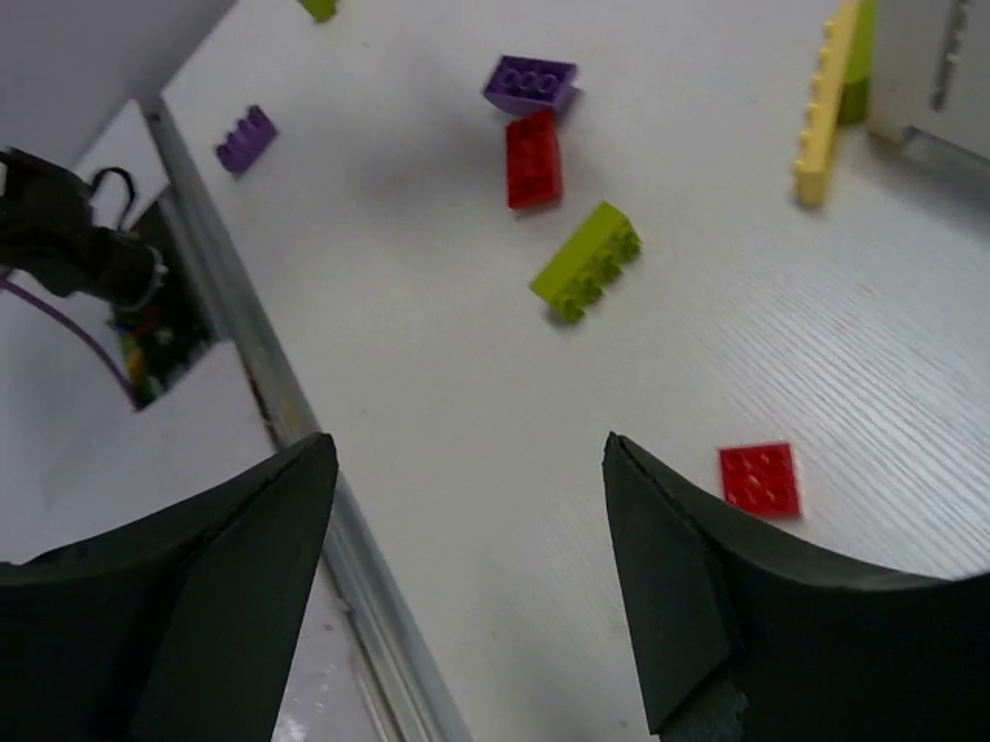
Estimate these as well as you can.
| the flat red plate near (758, 478) sideways correction | Right 0.124 m |
| hand lateral shift for the lime green brick near (587, 260) | Right 0.055 m |
| fingers to the flat red plate near (758, 478) forward along the tool axis | 0.056 m |
